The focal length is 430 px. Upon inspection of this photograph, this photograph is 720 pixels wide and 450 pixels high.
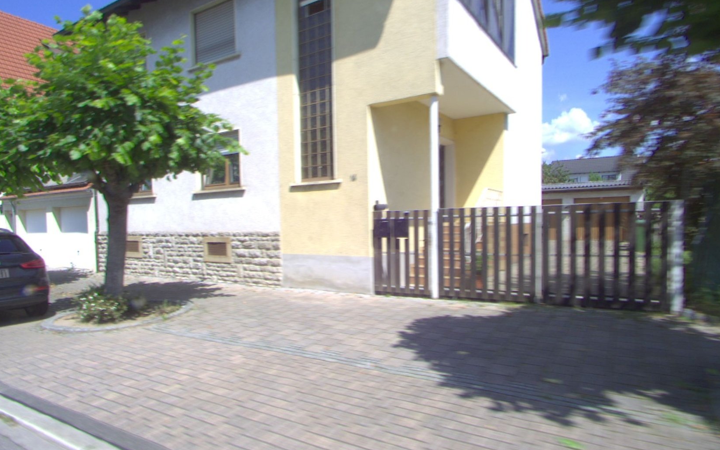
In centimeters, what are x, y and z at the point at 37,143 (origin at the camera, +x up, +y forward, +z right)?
(121, 664, -502)

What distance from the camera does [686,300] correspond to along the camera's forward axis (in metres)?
5.98

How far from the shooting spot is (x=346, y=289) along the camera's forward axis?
8693 mm

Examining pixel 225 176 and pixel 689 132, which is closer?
pixel 689 132

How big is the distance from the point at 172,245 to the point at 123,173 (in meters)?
4.66

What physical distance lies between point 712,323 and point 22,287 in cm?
1025

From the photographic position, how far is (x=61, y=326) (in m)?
6.44

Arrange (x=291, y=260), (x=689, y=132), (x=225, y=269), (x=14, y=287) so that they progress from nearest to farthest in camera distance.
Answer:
1. (x=689, y=132)
2. (x=14, y=287)
3. (x=291, y=260)
4. (x=225, y=269)

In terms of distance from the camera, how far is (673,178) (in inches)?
258

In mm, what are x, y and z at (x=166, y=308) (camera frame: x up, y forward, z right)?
(-1435, 7543, -3453)

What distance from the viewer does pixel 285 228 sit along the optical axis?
375 inches

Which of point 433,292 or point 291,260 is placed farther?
point 291,260

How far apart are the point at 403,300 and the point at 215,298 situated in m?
3.83

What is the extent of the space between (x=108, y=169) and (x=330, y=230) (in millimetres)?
4093

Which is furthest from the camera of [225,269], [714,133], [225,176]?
[225,176]

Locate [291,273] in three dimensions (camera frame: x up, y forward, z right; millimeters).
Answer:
(-1036, 9484, -1531)

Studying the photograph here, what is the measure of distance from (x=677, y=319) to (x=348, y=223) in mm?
5486

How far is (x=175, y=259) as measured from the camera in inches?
456

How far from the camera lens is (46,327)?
261 inches

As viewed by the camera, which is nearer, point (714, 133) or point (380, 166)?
point (714, 133)

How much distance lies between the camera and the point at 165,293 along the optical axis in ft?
30.8

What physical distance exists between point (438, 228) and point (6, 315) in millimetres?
8097

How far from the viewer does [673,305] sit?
5975mm
